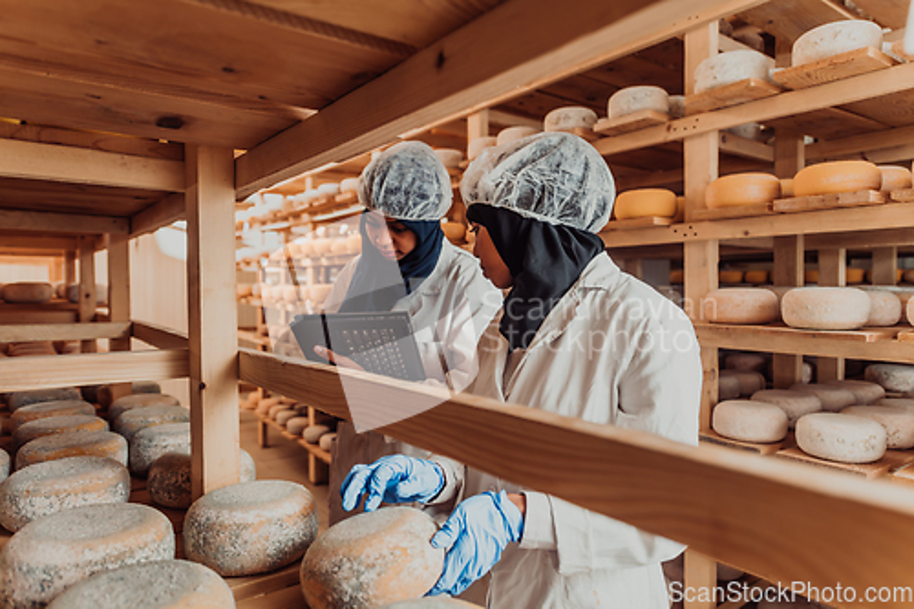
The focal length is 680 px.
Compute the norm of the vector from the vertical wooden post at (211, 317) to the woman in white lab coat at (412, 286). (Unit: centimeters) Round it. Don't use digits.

seventy-two centimetres

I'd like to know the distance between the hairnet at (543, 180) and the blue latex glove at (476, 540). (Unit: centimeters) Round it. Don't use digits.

sixty-three centimetres

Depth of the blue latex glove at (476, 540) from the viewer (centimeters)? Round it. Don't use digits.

ninety-two centimetres

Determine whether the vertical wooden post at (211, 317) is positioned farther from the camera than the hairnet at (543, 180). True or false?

false

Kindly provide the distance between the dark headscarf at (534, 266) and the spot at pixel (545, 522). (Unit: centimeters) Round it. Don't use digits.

forty-three centimetres

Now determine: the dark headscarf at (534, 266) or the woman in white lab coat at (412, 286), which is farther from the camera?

the woman in white lab coat

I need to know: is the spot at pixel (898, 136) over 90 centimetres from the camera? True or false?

true

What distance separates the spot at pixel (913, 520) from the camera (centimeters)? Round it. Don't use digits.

forty-one centimetres

